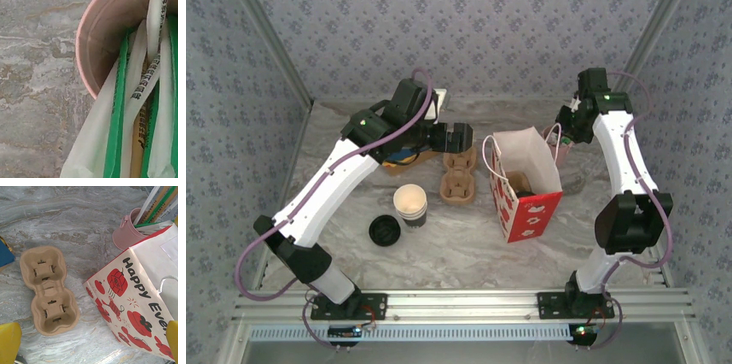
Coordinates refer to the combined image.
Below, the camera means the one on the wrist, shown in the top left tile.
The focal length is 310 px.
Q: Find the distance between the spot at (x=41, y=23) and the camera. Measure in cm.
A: It's 33.5 cm away.
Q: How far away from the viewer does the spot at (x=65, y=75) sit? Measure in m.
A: Looks like 0.325 m.
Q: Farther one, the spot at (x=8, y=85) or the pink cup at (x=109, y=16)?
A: The spot at (x=8, y=85) sits farther back.
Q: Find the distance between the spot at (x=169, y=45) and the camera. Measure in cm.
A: Roughly 19.5 cm from the viewpoint.
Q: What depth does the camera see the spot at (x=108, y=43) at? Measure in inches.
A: Roughly 9.2 in.
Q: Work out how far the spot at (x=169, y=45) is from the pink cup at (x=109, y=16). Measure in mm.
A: Roughly 47 mm.
